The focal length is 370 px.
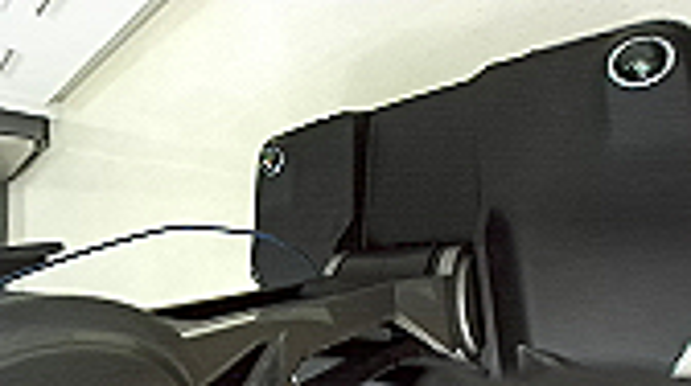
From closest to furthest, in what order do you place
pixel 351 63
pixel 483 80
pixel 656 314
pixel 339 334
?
pixel 339 334 < pixel 656 314 < pixel 483 80 < pixel 351 63

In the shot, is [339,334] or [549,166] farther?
[549,166]

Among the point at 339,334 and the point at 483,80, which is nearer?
the point at 339,334

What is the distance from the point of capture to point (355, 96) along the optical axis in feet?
2.924

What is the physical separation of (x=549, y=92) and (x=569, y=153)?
77 millimetres

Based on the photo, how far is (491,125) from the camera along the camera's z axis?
1.495 ft

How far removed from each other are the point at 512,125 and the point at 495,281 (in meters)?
0.185

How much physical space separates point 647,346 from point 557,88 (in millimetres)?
285

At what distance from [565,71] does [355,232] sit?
0.339 metres

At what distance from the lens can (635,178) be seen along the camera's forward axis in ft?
1.250

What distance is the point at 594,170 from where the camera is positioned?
0.398 meters

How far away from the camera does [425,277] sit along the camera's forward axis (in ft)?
1.167

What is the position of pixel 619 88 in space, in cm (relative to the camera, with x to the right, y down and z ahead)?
(29.1, -11.2, 39.4)

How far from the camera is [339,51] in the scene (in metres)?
0.919

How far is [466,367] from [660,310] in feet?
0.644

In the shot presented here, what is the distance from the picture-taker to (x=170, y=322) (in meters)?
0.197

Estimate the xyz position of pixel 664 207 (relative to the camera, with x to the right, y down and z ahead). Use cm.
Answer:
(31.7, 1.4, 36.9)

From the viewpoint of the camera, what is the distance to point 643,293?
371 millimetres

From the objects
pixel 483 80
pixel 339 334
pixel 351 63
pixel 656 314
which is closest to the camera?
pixel 339 334

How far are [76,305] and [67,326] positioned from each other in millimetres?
11

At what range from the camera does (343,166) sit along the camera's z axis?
0.599 m

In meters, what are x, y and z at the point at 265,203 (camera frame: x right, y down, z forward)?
(-0.148, 0.019, 0.694)
